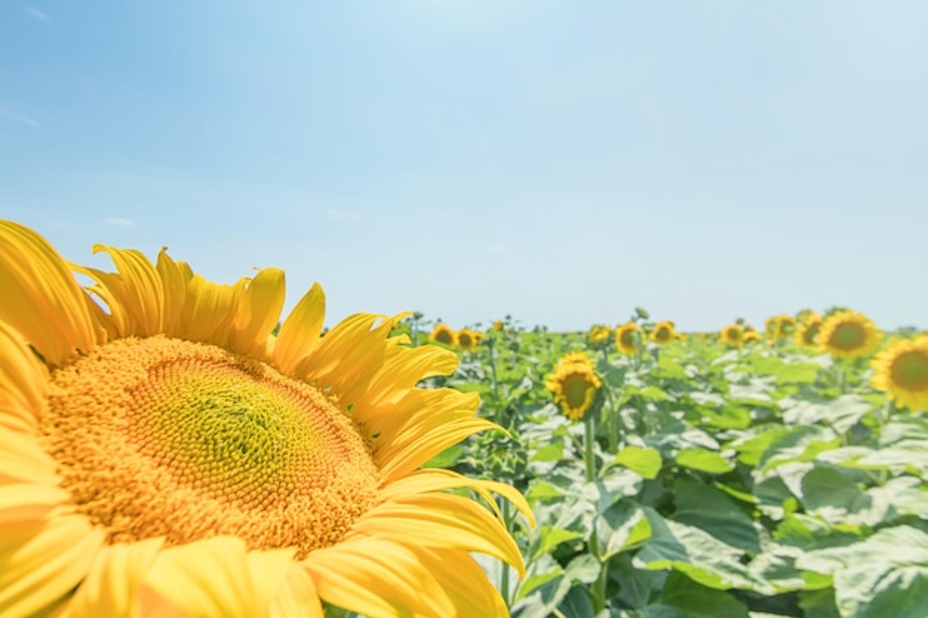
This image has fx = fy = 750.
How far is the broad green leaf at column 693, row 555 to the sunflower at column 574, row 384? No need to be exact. Around 56 cm
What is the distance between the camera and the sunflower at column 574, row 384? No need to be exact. Around 191 cm
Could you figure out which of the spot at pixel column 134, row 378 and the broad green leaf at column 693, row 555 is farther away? The broad green leaf at column 693, row 555
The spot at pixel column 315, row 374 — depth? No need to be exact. Around 76 cm
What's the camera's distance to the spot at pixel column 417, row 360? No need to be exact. Around 75 cm
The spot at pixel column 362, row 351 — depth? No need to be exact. Around 76 cm
